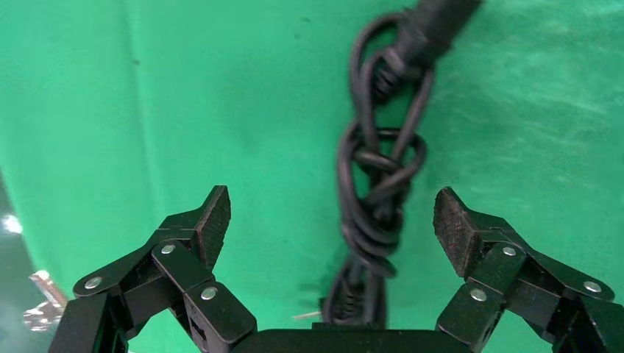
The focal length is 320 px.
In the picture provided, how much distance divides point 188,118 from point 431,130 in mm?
137

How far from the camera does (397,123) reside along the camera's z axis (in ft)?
0.536

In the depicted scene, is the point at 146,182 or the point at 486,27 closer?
the point at 486,27

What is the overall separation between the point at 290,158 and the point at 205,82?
2.47 inches

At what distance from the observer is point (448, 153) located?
0.556 feet

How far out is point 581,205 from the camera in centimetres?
16.5

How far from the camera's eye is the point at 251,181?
19.4 cm

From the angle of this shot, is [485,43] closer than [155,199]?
Yes

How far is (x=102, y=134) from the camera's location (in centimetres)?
20.1

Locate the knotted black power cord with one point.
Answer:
[378,184]

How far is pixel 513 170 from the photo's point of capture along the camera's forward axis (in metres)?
0.166

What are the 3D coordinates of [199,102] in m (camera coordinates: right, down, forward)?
(-0.065, -0.044, 0.182)

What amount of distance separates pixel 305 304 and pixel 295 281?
0.020 meters

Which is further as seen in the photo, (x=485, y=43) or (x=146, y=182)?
(x=146, y=182)

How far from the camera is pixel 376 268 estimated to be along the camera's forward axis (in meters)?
0.165

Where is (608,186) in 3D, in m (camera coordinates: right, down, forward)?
(0.148, 0.003, 0.159)

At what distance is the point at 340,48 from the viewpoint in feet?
0.519

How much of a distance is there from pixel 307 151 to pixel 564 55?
128mm
